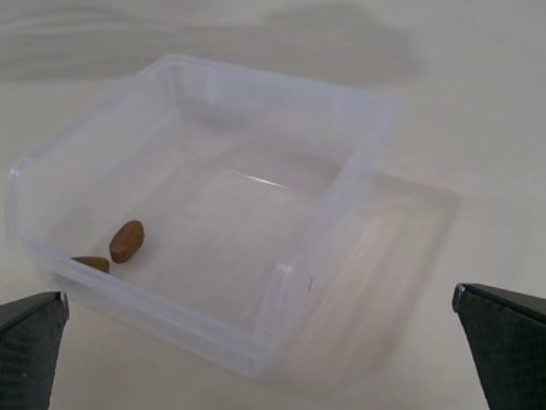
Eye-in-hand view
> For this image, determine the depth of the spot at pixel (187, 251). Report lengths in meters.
about 0.225 m
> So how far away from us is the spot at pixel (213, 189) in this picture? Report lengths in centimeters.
about 25.5 cm
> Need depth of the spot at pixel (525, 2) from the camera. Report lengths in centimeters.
about 42.2 cm
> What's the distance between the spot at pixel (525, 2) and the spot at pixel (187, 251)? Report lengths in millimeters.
about 325 mm
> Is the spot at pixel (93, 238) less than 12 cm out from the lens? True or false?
false
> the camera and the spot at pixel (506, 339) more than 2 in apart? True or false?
true
